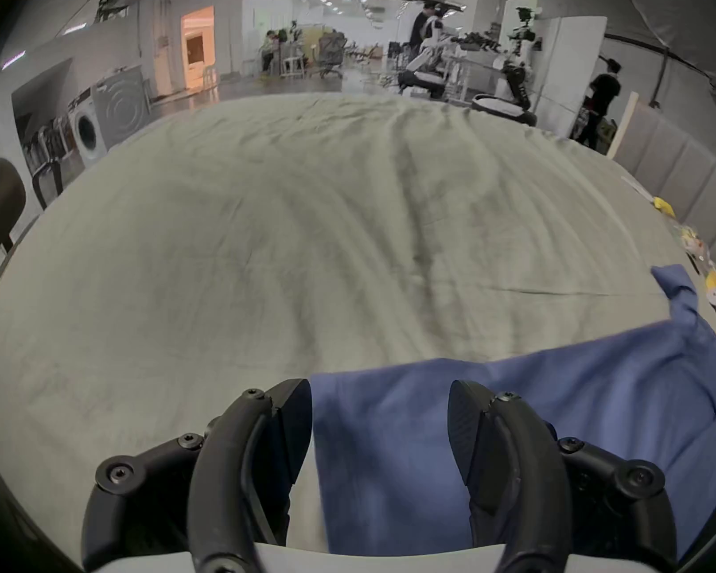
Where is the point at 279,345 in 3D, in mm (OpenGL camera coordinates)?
(-46, -35, -142)

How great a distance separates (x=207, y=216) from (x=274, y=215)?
0.072 m

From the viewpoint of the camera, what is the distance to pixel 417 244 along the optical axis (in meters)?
0.198

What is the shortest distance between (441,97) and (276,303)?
13.162ft

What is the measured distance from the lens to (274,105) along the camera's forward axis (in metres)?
0.502

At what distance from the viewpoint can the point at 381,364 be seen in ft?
0.449

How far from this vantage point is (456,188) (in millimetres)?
261

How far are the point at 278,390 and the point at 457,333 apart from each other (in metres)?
0.111

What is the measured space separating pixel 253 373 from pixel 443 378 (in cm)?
10.5

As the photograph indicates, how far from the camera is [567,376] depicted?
125mm

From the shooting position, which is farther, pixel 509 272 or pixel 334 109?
pixel 334 109

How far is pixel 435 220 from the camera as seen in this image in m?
0.220

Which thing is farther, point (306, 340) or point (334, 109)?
point (334, 109)

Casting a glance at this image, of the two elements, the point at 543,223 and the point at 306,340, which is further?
the point at 543,223

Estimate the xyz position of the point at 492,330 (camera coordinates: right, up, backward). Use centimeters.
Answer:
(8.9, -3.1, -15.2)

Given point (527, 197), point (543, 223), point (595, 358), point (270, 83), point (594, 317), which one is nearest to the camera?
point (595, 358)

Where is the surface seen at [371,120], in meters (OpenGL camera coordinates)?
(0.019, 0.317, -0.413)

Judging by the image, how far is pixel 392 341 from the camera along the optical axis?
0.146m

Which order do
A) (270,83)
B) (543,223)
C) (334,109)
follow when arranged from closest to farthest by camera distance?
(543,223)
(334,109)
(270,83)

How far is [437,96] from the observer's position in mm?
2787

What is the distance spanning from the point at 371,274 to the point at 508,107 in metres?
2.870

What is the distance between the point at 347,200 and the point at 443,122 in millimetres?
403

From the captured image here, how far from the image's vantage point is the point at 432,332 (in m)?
0.151
